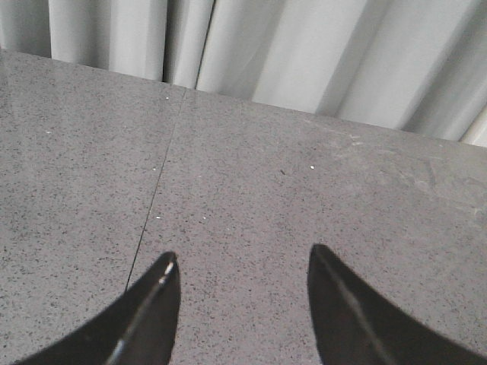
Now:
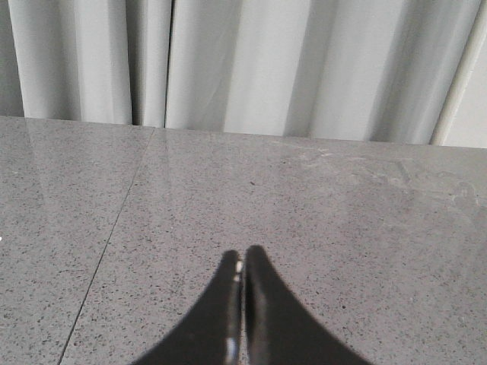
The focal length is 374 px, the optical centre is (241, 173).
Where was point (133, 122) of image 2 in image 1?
[163, 79]
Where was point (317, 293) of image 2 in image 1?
hidden
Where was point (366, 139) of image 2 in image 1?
[398, 128]
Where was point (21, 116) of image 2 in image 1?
[48, 57]
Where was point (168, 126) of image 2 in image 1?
[200, 88]
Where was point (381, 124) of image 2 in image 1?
[416, 113]
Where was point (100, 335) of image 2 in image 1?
hidden
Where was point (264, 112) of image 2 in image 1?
[300, 87]
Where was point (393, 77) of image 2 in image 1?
[442, 69]
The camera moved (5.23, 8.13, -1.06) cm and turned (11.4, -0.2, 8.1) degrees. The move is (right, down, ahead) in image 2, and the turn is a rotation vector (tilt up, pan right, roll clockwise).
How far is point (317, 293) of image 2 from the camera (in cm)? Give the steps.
Same point in image 1: hidden, so can't triangulate
Depth by eye ~ 36.6 cm
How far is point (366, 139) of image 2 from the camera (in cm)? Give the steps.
Same point in image 1: (398, 128)
Lens distortion: small
With the camera's turn undone = (398, 128) rotated by (-11.4, 0.2, -8.1) degrees = (395, 181)
Shift in y = 181 - 139 = 42 px
Pixels from centre = 181 - 173 = 8 px
Depth = (focal length * move down - pixels from centre * move ahead) / shift = (374 * 8.13 - 8 * (-1.06)) / 42 = (3040.62 - (-8.48)) / 42 = 3049.1 / 42 = 72.6 cm
